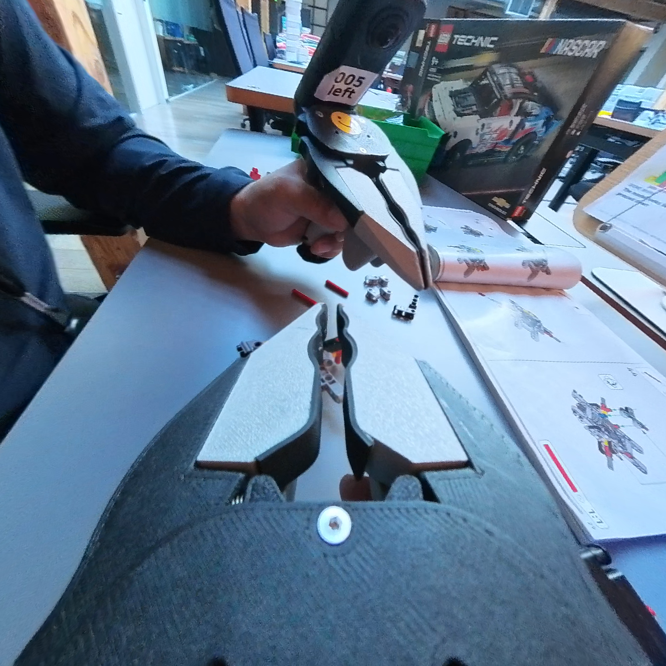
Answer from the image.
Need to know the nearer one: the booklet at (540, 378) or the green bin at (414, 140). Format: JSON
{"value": "booklet"}

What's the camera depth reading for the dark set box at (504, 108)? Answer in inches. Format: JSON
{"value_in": 20.0}

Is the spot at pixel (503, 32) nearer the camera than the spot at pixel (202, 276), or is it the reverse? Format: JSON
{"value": "spot at pixel (202, 276)"}

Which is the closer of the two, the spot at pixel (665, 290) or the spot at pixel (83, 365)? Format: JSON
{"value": "spot at pixel (83, 365)"}

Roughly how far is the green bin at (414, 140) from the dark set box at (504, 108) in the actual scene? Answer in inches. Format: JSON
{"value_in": 6.3}

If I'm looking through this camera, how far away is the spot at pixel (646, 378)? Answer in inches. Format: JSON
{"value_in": 10.5}

